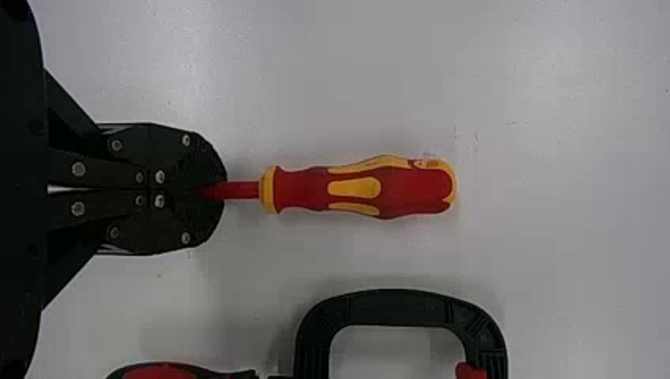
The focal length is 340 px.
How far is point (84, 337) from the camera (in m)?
0.176
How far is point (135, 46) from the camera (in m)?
0.180
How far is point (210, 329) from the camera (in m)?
0.176
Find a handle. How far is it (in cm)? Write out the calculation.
Location: (387, 187)
Edges: (259, 187), (455, 187)
Size in pixels = 455 - 259 = 196 px
Physical size ≈ 8.7 cm
Distance from the camera = focal length · physical size / size in pixels = 340 · 8.7 / 196 = 15.1 cm
